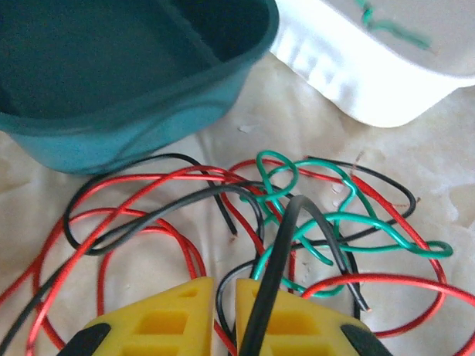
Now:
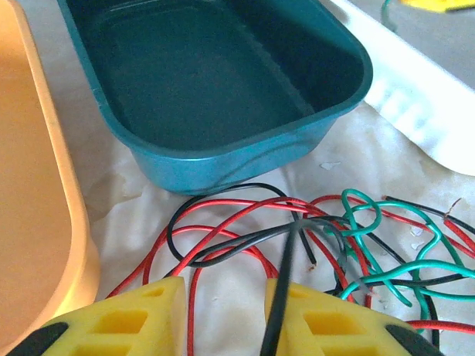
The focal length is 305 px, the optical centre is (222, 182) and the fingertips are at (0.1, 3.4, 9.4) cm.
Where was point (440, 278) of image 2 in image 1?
[358, 233]
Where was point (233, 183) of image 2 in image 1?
[140, 155]
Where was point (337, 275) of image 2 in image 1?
[255, 244]
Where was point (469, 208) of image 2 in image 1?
[385, 160]
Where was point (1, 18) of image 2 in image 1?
out of view
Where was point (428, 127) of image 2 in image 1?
[338, 81]
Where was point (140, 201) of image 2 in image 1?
[30, 188]
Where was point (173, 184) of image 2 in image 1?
[66, 164]
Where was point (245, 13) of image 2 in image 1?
out of view
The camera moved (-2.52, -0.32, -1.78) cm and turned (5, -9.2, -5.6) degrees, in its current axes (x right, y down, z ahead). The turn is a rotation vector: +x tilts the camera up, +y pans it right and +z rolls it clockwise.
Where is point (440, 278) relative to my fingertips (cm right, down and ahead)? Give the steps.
Same point in image 1: (358, 233)
Lens distortion: small, but the point shifts too little to triangulate reliably
Depth by eye ≈ 18.3 cm
Right of the camera ≈ 13.2 cm
Down from the camera ≈ 5.9 cm
Offset = (right, down, depth) − fingertips = (13.2, 5.9, 18.3) − (0.1, 3.4, 9.4) = (13.1, 2.5, 8.9) cm
Would closing now pinch that exact spot? no
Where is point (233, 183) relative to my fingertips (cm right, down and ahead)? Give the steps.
Same point in image 1: (140, 155)
Lens distortion: small
Corrected for the turn = (140, 155) rotated by (-5, 9.2, 5.6) degrees = (193, 177)
Parallax in x = 193 − 233 = -40 px
Pixels from centre = 193 − 222 = -29 px
Depth = (focal length × move right − pixels from centre × move ahead) / parallax = (305 × (-2.52) − (-29) × (-1.78)) / (-40) = (-768.6 − 51.62) / (-40) = -820.22 / (-40) = 20.5 cm
Right of the camera = (x − centre x) × depth / focal length = (233 − 222) × 20.5 / 305 = 0.7 cm
Down from the camera = (y − centre y) × depth / focal length = (183 − 182) × 20.5 / 305 = 0.1 cm
Offset = (right, down, depth) − fingertips = (0.7, 0.1, 20.5) − (0.1, 3.4, 9.4) = (0.6, -3.3, 11.1) cm
Would closing now pinch that exact spot? no
